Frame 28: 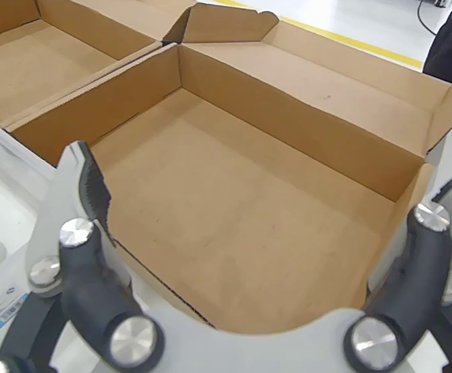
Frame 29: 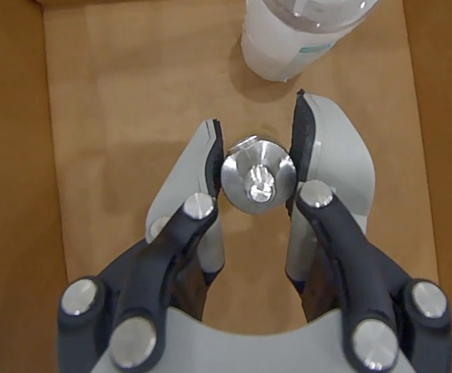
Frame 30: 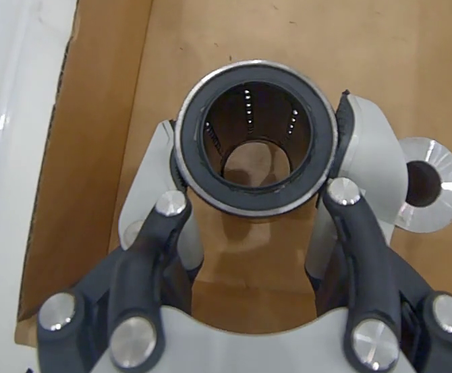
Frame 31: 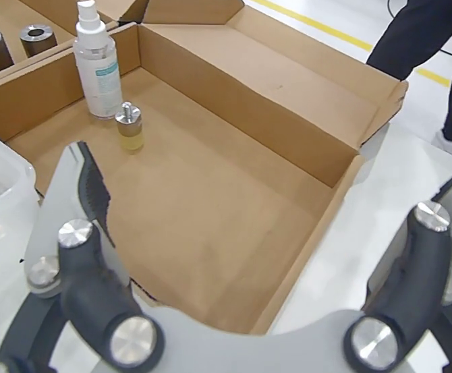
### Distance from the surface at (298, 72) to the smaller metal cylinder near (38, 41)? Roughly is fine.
~34 cm

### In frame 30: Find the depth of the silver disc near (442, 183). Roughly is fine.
That's 12 cm.

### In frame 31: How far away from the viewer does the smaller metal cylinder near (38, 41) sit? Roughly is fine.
The depth is 39 cm.

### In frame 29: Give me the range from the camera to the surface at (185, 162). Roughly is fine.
It's roughly 11 cm from the lens.

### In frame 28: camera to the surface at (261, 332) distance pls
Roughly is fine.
I'd estimate 26 cm.

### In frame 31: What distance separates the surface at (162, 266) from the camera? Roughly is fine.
31 cm, roughly.

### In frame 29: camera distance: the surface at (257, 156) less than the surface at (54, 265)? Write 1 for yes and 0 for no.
1

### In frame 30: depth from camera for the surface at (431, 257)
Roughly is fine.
17 cm from the camera.

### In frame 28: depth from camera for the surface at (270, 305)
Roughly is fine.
Looks like 28 cm.

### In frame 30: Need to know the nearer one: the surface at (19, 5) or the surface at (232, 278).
The surface at (19, 5).

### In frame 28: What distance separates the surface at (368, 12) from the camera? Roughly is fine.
Roughly 206 cm.

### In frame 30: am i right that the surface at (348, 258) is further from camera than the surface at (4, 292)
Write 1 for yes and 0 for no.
0

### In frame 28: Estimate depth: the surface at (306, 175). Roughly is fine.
36 cm or so.

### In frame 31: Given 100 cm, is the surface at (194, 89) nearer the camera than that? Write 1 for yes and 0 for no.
1

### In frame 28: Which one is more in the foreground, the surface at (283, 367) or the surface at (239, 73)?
The surface at (283, 367) is nearer the lens.

